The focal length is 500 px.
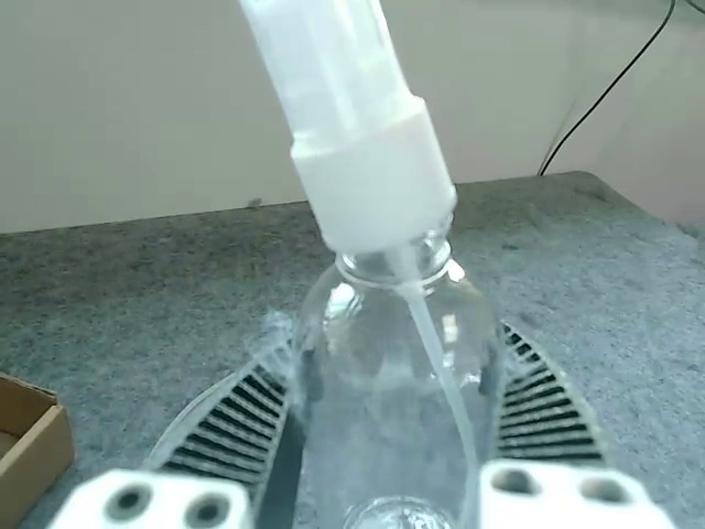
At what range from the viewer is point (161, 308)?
14.34 inches

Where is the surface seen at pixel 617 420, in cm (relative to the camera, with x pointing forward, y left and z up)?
(33.9, -18.0, -10.7)

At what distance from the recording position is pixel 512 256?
0.502 m

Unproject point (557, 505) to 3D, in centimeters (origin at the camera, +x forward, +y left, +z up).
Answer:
(7.1, -2.9, -3.4)

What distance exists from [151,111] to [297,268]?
17.0 centimetres

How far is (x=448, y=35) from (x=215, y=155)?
25.1 centimetres

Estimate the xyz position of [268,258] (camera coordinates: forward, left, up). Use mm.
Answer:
(434, 73, 4)

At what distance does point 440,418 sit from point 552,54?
56.1cm

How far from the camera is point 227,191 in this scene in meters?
0.459

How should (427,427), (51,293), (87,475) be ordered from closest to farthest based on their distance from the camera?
(427,427)
(87,475)
(51,293)

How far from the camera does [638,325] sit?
0.435 meters

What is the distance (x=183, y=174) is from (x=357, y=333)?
381mm

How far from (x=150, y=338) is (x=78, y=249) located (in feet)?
0.417

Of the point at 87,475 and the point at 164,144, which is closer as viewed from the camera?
the point at 87,475

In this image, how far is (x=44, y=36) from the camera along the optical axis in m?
0.334

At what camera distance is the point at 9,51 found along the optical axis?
12.96 inches

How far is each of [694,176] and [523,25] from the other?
1.523 ft

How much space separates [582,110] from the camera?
24.30 inches

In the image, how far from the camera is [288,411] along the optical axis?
0.345 ft

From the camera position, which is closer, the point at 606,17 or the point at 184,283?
the point at 184,283

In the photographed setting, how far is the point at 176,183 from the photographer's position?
433 mm

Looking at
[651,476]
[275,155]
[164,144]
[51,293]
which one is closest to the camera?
[651,476]

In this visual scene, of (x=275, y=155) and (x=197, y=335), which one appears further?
(x=275, y=155)
